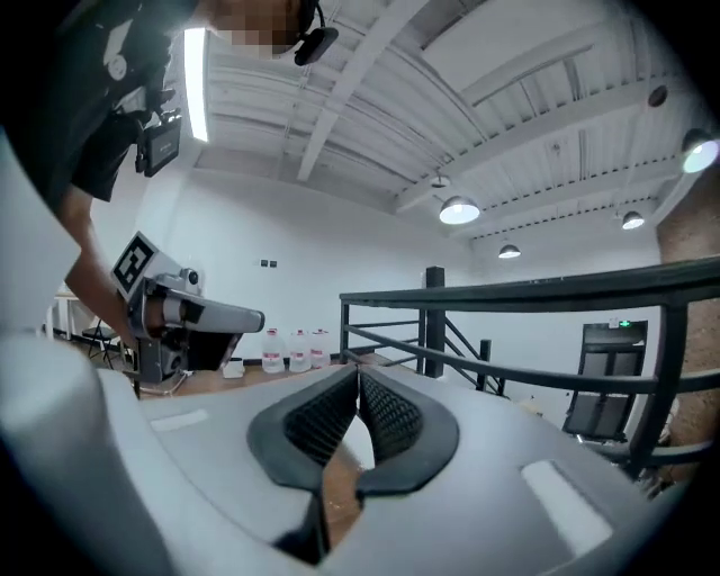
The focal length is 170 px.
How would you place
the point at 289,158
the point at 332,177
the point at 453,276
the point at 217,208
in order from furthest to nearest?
the point at 453,276 → the point at 332,177 → the point at 289,158 → the point at 217,208

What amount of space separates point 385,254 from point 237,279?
2.258 meters

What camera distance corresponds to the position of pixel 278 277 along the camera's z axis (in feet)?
6.832

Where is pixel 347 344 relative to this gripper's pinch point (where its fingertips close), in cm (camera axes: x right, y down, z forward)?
(-9.0, 38.0, 103.7)

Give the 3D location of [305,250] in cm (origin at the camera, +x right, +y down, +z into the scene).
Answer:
(-76.6, -45.0, 226.2)

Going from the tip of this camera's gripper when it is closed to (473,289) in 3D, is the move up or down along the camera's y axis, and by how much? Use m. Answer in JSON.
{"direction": "up", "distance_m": 0.034}

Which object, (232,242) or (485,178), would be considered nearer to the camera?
(232,242)

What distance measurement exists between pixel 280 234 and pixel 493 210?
403.7 centimetres

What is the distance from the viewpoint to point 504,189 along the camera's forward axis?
2.308 meters

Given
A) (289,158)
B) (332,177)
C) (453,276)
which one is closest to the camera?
(289,158)

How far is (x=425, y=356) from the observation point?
1.825ft

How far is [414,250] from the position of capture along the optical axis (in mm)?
3253

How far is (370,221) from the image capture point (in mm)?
2788

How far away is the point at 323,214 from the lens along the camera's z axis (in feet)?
7.873

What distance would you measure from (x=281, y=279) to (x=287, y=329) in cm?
65.3

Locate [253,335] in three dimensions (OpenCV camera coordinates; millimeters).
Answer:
(-1355, 671, 1892)

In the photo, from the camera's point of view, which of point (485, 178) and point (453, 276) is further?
point (453, 276)

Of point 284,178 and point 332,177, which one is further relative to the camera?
point 332,177

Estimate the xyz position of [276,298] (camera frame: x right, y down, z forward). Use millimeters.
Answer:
(-1092, 204, 2053)

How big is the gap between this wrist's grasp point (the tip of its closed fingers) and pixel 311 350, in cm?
223.2

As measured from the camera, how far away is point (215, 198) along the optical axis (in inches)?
66.32

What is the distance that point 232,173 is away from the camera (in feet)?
5.805

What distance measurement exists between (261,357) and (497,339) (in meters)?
5.358

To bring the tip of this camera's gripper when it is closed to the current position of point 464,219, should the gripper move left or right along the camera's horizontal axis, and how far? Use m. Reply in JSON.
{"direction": "right", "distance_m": 1.317}

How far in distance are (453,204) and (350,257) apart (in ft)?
5.194

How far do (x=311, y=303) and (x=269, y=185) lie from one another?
1774 mm

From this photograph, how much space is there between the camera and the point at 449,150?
1.795 metres
